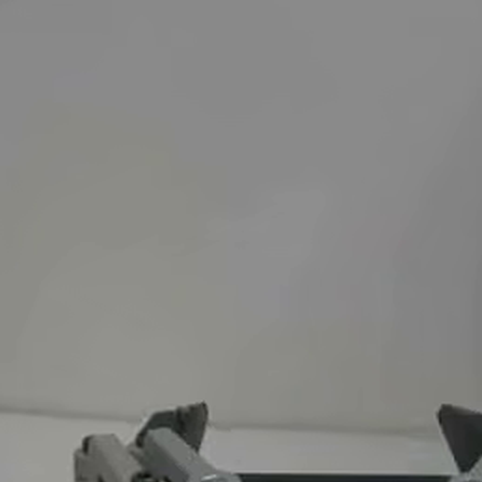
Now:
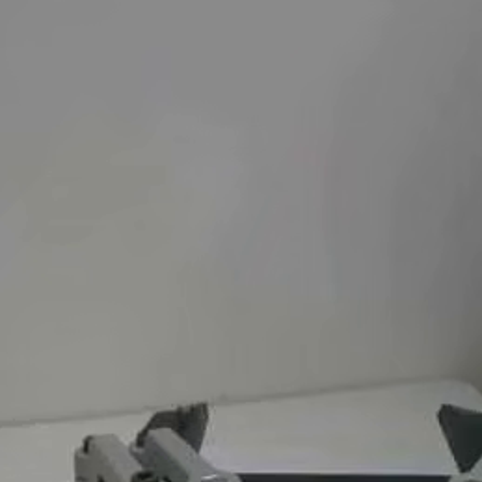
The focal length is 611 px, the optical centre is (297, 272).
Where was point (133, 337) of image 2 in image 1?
[207, 341]
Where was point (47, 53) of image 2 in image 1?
[152, 27]
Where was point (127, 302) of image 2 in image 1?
[206, 303]
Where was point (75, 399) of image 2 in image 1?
[141, 395]
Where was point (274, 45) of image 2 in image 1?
[400, 40]
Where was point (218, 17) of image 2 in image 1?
[342, 4]
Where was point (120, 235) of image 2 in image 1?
[206, 232]
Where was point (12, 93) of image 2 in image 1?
[111, 69]
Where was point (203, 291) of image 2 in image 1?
[288, 301]
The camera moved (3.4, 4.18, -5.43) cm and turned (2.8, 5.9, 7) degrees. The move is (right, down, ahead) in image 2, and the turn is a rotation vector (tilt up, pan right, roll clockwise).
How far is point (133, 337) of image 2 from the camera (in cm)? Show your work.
In image 1: (207, 341)
Lens distortion: small
Without the rotation = (207, 341) rotated by (-2.8, -5.9, -7) degrees = (152, 388)
Shift in y = 388 − 337 = 51 px
Pixels from centre = 388 − 272 = 116 px
Depth = (focal length × move down − pixels from centre × move ahead) ÷ shift = (611 × 4.18 − 116 × (-5.43)) ÷ 51 = (2553.98 − (-629.88)) ÷ 51 = 3183.86 ÷ 51 = 62.4 cm
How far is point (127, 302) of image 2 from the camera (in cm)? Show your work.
In image 1: (206, 303)
Lens distortion: small
Without the rotation = (206, 303) rotated by (-2.8, -5.9, -7) degrees = (147, 349)
Shift in y = 349 − 302 = 47 px
Pixels from centre = 349 − 272 = 77 px
Depth = (focal length × move down − pixels from centre × move ahead) ÷ shift = (611 × 4.18 − 77 × (-5.43)) ÷ 47 = (2553.98 − (-418.11)) ÷ 47 = 2972.09 ÷ 47 = 63.2 cm
